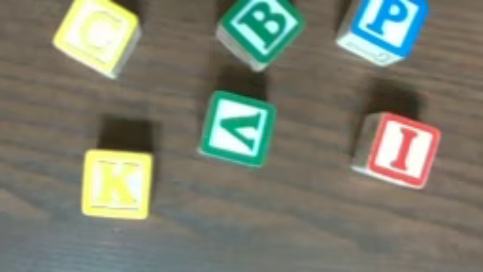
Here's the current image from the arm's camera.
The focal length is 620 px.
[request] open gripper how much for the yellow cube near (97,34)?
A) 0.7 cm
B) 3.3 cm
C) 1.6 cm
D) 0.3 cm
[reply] B)
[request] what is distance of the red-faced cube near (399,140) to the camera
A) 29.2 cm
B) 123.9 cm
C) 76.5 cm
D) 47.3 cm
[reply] A)
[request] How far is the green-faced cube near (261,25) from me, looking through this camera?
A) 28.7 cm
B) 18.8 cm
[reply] A)
